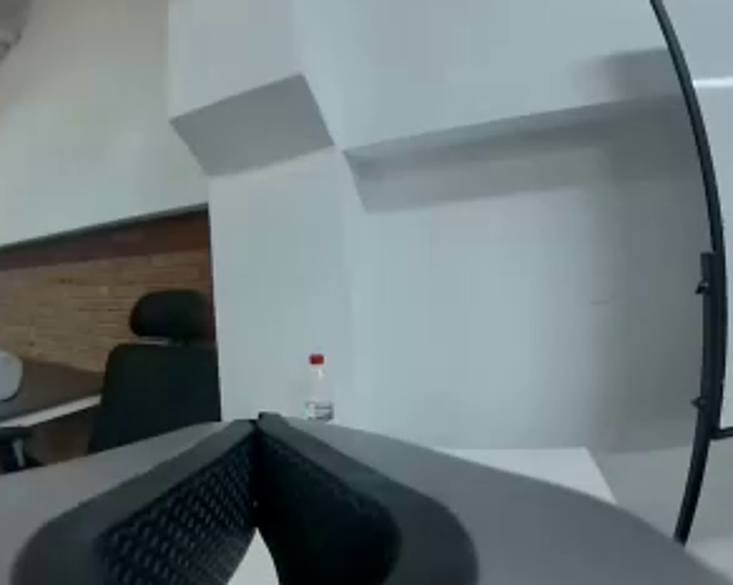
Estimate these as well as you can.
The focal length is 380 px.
What's the distance from my viewpoint to the spot at pixel (530, 149)? (Unit: centimetres) Just the number.
Answer: 94
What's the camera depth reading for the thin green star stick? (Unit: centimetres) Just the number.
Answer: not in this picture
bottle visible?
Answer: yes
